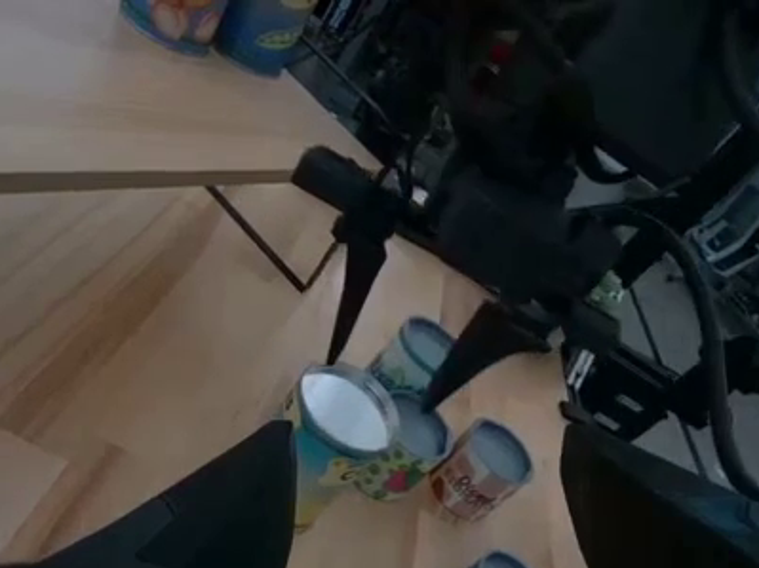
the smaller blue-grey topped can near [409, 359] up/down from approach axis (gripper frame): 0.115 m down
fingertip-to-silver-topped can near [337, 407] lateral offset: 0.037 m left
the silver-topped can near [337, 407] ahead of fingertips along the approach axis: 0.228 m
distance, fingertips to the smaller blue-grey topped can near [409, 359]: 0.363 m
